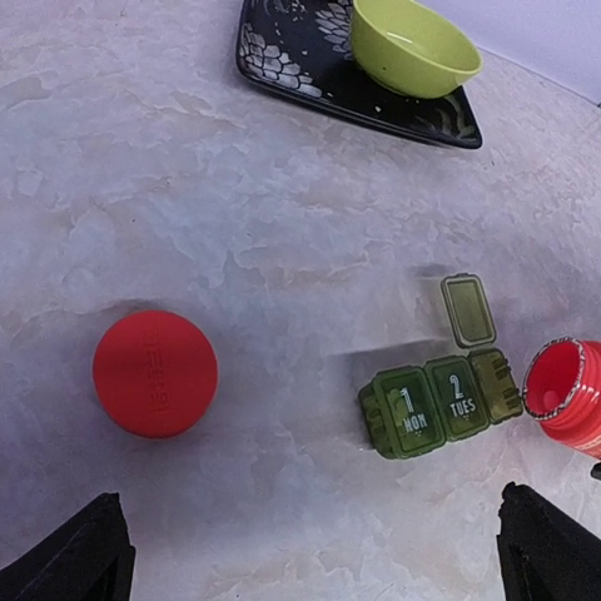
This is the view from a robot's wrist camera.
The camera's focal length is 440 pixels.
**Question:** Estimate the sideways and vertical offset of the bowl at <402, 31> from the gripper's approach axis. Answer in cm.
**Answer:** It's 8.2cm right and 15.2cm up.

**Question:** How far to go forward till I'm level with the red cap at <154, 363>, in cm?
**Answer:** Close to 7.8cm.

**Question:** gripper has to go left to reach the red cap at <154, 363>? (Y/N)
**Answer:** Y

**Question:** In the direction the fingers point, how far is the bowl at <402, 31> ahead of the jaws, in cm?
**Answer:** Something like 33.6cm.

